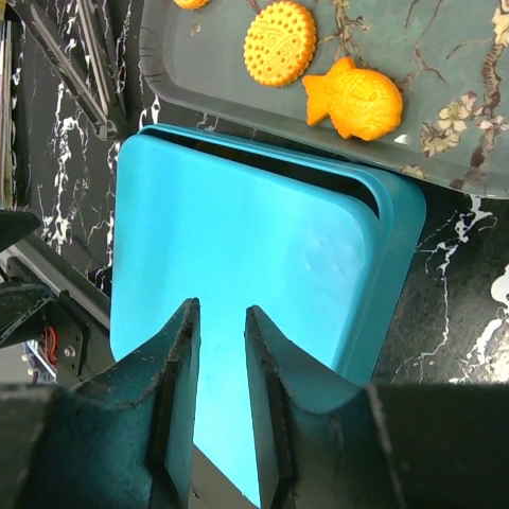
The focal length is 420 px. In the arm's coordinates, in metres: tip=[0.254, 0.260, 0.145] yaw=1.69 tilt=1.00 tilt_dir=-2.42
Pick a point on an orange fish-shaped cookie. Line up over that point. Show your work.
Orange fish-shaped cookie: at (361, 100)
Spot straight below the gripper: (307, 289)
Gap right in the image ~ 0.005 m
Gap up in the image ~ 0.094 m
Image right, in the arm's axes = (cos(yaw), sin(yaw)) = (cos(1.69), sin(1.69)) = (-0.119, 0.993)
Image up, in the arm's axes = (-sin(yaw), cos(yaw)) = (-0.993, -0.119)
Move = gap right * image right + gap up * image up = 0.005 * (-0.119, 0.993) + 0.094 * (-0.993, -0.119) = (-0.094, -0.006) m
New position = tip + move = (0.254, 0.260) + (-0.094, -0.006) = (0.160, 0.254) m
Length of the move = sqrt((-0.094)**2 + (-0.006)**2) = 0.094 m
Lined up to begin with (within 0.02 m)? 0.094 >= 0.02, so no
